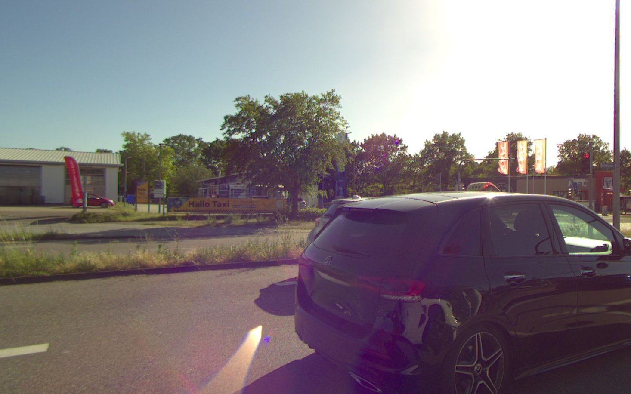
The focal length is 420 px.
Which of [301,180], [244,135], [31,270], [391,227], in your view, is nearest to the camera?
[391,227]

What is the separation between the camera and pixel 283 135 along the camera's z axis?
27.3 metres

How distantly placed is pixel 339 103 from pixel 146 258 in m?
21.7

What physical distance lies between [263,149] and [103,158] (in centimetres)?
3256

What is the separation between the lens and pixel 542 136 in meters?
48.2

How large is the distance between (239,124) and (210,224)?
6.05 m

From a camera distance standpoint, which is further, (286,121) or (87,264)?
(286,121)

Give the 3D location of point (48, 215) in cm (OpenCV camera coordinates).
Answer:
(-1605, 104, 2743)

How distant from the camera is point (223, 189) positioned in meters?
37.6

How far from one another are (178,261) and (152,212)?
23029 mm

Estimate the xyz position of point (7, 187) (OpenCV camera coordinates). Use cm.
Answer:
(-3273, -99, 4897)

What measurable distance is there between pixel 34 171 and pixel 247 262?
50303 mm

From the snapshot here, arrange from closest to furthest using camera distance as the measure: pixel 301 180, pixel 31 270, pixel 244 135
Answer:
pixel 31 270, pixel 244 135, pixel 301 180

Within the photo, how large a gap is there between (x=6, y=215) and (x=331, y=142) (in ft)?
64.8

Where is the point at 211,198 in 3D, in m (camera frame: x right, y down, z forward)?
(-7.33, 0.11, 31.05)

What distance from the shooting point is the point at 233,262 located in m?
8.64

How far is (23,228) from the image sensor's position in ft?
61.3

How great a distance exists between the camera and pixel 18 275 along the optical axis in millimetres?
7300

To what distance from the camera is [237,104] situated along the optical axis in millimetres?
27048

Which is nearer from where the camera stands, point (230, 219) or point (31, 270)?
point (31, 270)

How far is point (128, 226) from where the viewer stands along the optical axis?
22.9 meters

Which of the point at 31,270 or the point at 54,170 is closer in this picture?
the point at 31,270

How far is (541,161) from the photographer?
4834cm
